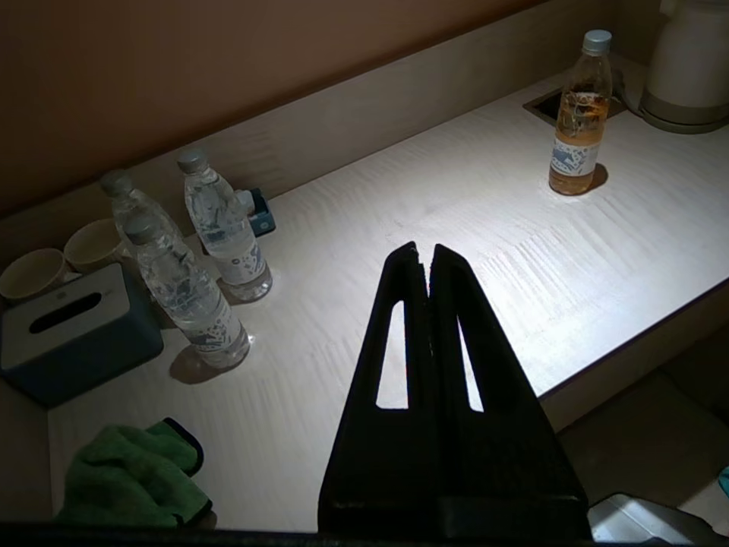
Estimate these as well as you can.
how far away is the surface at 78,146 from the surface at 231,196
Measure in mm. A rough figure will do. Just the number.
247
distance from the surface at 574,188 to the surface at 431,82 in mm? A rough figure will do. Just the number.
312
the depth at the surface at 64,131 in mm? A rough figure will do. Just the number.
659
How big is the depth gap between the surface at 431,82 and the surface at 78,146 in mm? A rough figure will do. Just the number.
184
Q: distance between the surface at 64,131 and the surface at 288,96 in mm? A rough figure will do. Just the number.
314
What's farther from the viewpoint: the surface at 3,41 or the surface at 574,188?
surface at 574,188
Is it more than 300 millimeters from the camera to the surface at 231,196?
yes
